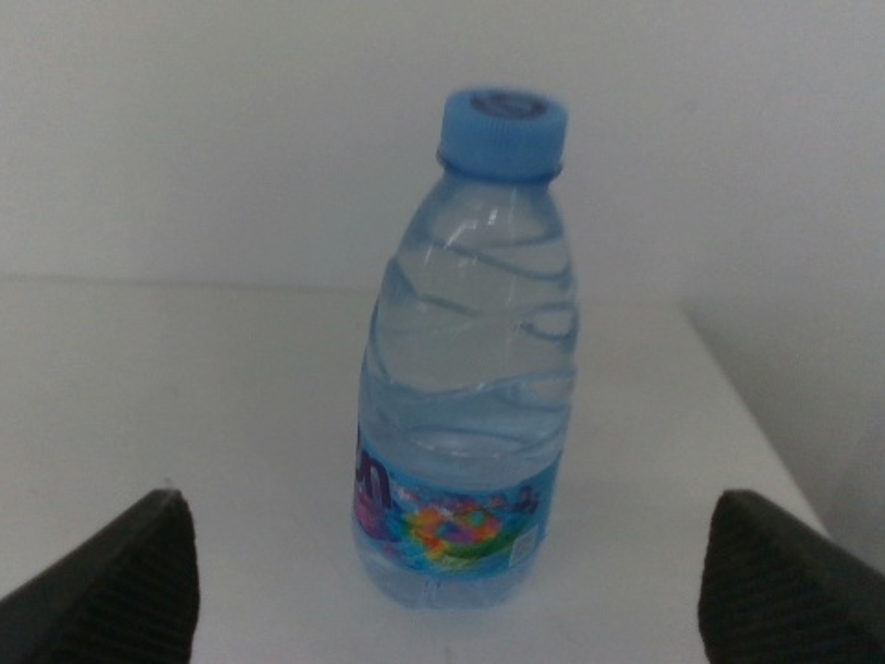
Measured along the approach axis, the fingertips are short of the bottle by 11.1 cm.
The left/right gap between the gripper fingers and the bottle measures 1.1 cm to the right.
